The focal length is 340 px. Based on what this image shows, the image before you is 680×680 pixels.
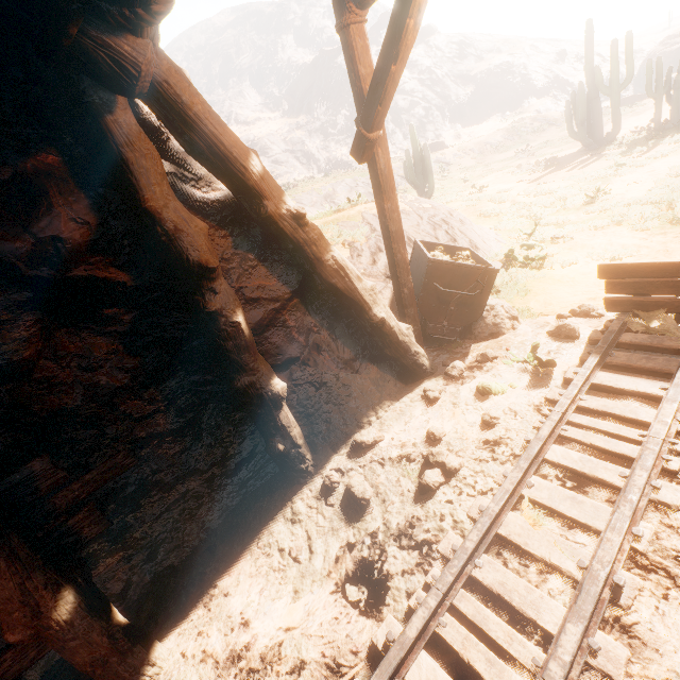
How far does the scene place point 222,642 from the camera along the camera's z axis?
2.70 meters

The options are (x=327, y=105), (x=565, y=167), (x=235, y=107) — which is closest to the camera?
(x=565, y=167)

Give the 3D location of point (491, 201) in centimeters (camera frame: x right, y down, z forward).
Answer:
(612, -560, 1373)

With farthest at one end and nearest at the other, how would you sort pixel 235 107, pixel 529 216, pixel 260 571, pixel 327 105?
pixel 235 107 > pixel 327 105 > pixel 529 216 > pixel 260 571

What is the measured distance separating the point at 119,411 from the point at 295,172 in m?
47.8

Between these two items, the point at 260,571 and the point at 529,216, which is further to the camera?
the point at 529,216

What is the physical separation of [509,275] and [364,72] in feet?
16.9

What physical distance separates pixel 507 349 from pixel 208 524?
13.6 ft

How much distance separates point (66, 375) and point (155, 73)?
7.46 ft

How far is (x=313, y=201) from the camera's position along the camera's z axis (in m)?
23.8

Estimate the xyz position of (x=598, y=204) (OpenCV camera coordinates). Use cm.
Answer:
(750, -393, 986)

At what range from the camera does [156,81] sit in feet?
7.75

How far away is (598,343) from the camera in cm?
392

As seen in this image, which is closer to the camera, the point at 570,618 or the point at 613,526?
the point at 570,618

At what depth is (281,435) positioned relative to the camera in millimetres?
3383

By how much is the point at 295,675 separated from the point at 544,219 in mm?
12121

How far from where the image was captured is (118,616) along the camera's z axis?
8.06 feet

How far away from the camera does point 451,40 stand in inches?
1996

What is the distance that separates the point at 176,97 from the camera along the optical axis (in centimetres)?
244

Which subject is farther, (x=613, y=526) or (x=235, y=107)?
(x=235, y=107)

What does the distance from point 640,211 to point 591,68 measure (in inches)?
570

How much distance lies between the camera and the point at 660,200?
28.2 ft

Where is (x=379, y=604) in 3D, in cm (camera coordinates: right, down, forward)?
(30, 200, 258)
